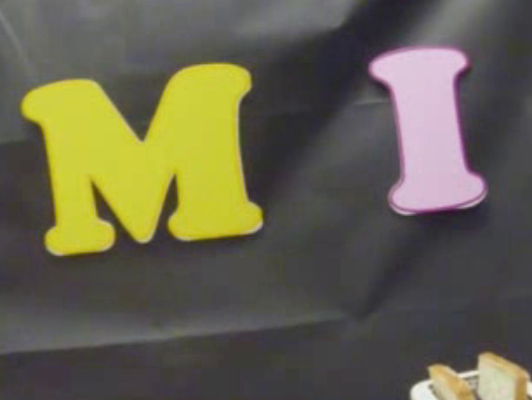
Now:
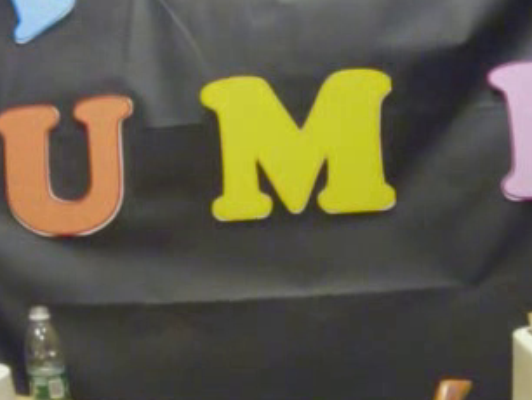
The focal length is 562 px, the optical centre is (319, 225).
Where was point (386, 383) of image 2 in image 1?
out of view
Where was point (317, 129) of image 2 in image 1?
[162, 139]
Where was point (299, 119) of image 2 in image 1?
[140, 127]
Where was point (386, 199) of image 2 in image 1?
[251, 219]
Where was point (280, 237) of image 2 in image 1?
[130, 270]
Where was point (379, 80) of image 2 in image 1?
[237, 77]
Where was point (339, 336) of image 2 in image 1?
[204, 386]
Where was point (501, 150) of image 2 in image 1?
[387, 155]
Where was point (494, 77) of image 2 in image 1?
[377, 68]
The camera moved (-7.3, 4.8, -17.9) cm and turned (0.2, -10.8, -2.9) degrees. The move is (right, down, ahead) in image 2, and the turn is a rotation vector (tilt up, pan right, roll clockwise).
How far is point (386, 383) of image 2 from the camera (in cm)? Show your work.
Match in image 1: out of view, so can't triangulate
Estimated depth ≈ 102.3 cm
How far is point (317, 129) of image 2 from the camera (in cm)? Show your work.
Match in image 1: (162, 139)
Lens distortion: too large to triangulate
Estimated depth ≈ 105.6 cm
